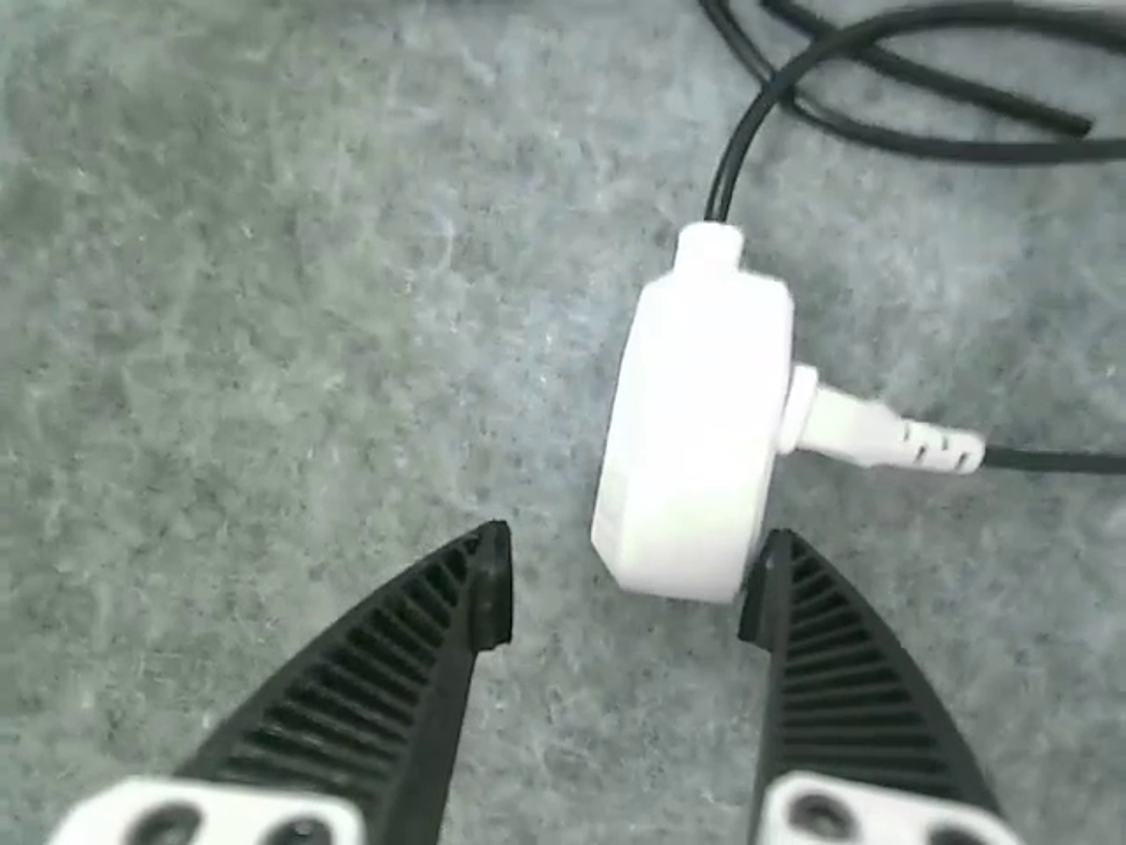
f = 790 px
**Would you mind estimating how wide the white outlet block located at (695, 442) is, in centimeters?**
2.6 cm

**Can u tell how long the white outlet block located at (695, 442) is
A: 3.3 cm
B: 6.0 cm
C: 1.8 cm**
B

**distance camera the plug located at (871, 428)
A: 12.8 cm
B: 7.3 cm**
A

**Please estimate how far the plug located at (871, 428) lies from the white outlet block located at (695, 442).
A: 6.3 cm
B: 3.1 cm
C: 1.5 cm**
B

